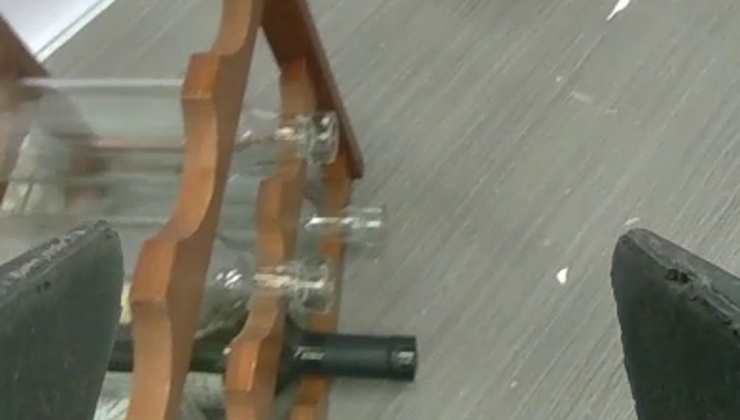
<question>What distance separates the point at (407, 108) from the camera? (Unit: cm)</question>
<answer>~66.1 centimetres</answer>
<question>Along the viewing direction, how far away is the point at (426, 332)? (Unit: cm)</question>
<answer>~56.7 centimetres</answer>
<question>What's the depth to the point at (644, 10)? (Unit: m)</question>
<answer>~0.665 metres</answer>
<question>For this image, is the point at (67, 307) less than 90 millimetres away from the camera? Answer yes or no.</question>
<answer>no</answer>
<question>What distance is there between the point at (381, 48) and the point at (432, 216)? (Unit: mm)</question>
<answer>~173 millimetres</answer>
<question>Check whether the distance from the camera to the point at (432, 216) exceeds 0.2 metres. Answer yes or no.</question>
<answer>yes</answer>
